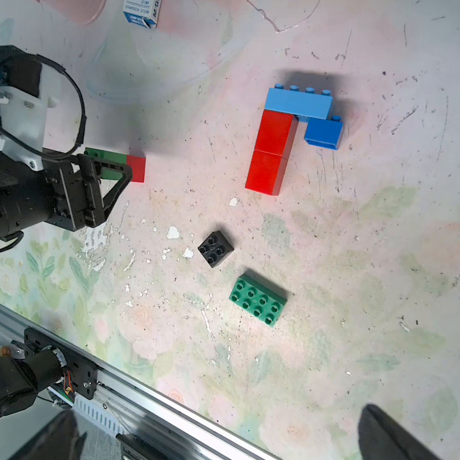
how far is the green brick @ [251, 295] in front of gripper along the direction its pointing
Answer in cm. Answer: roughly 23.3 cm
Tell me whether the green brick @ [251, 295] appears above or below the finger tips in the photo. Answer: above
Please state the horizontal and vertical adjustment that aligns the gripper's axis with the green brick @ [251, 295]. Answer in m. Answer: 0.046 m right and 0.110 m down
